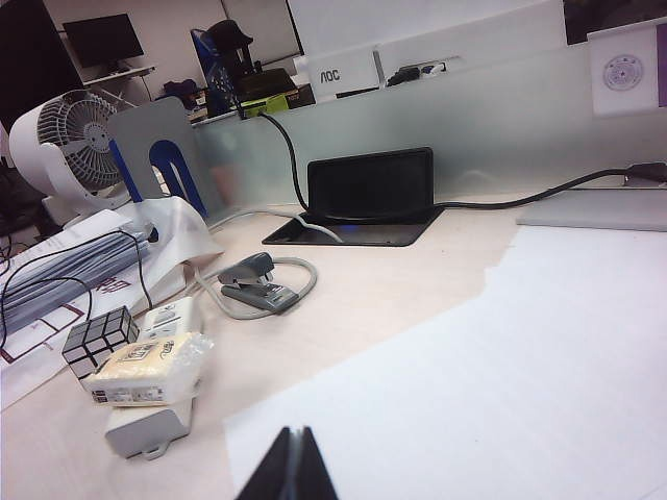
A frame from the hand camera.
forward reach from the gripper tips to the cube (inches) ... 10.9
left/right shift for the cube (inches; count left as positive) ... 9.1
